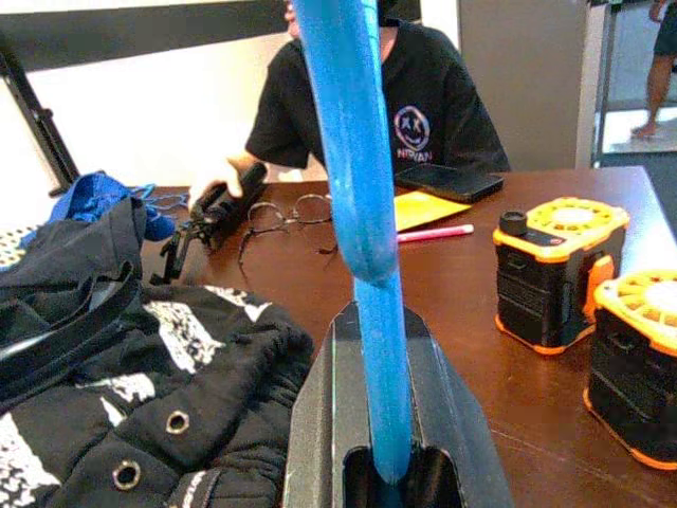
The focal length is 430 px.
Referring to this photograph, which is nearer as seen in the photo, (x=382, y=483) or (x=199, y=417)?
(x=382, y=483)

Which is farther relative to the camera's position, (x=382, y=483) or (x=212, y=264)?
(x=212, y=264)

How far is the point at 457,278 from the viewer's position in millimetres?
391

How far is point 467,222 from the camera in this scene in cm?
48.7

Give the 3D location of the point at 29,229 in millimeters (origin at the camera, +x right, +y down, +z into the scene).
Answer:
(-420, -26, 581)

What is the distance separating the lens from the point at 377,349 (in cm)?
6.1

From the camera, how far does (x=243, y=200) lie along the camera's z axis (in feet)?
2.23

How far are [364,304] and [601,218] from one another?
0.892 feet

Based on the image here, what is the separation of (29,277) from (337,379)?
15.40 inches

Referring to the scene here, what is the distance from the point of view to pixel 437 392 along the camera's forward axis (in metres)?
0.07

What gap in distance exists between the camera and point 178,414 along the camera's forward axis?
0.25 metres

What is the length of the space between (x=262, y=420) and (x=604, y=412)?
0.19 meters

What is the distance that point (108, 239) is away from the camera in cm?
40.3

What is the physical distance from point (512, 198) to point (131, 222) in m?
0.43

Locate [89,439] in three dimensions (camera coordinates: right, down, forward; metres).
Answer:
(-0.132, 0.102, 0.227)

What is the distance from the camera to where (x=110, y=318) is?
0.29 m

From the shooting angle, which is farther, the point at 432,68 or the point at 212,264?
the point at 432,68

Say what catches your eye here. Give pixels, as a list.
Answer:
- blue hanger (365, 212)
